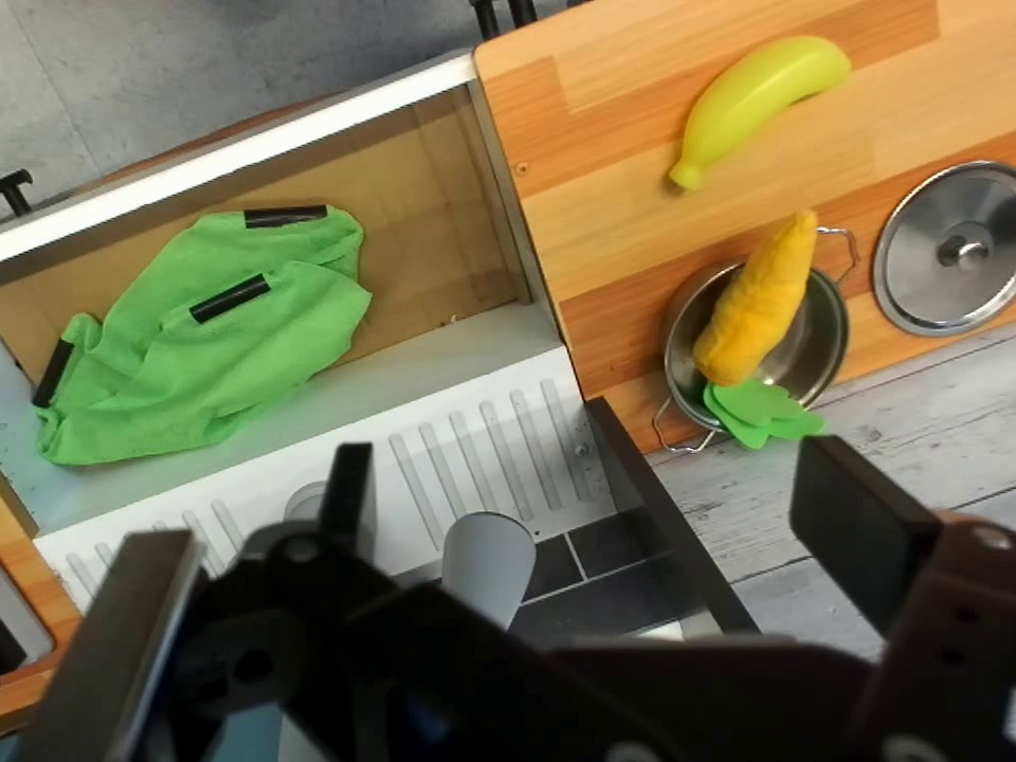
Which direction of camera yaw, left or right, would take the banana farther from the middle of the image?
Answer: Left
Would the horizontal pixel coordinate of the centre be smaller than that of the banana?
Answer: Yes
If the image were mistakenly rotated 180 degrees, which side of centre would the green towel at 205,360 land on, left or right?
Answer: Right
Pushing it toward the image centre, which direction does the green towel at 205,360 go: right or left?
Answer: Right
